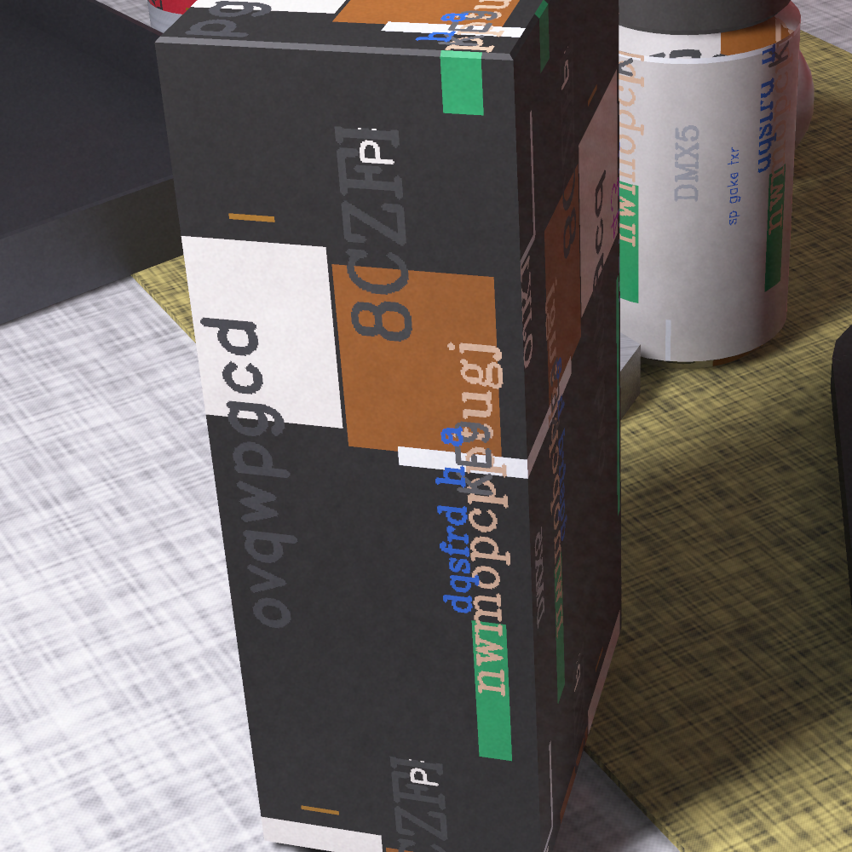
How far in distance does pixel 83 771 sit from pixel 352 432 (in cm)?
14.0

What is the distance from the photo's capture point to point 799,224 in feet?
2.201

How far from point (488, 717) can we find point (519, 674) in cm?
1.4

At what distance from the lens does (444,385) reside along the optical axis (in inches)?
13.96

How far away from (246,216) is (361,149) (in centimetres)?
2.7

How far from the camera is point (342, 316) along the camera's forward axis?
35.3 cm

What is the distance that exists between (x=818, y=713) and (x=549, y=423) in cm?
12.7

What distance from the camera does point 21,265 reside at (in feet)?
2.096

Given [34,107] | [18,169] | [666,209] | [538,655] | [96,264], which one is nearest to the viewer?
[538,655]

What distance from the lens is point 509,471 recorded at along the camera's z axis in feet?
1.184

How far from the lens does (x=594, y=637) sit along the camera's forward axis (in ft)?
1.476

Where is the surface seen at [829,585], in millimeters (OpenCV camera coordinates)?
(103, 41, 499)

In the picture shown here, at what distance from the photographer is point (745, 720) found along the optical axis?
1.502 ft

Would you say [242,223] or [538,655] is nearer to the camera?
[242,223]

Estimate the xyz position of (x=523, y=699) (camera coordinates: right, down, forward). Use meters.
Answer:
(0.019, 0.054, 0.389)

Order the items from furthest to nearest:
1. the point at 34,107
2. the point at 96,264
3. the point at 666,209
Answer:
1. the point at 34,107
2. the point at 96,264
3. the point at 666,209

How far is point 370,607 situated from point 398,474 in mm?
34

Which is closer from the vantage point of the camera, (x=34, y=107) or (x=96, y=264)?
(x=96, y=264)

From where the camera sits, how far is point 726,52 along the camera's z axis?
0.535m

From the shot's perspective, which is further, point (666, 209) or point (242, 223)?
point (666, 209)

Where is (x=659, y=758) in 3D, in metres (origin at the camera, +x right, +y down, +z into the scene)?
(0.054, 0.076, 0.448)

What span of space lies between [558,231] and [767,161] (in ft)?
0.690

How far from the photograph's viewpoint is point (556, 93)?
35.2 centimetres
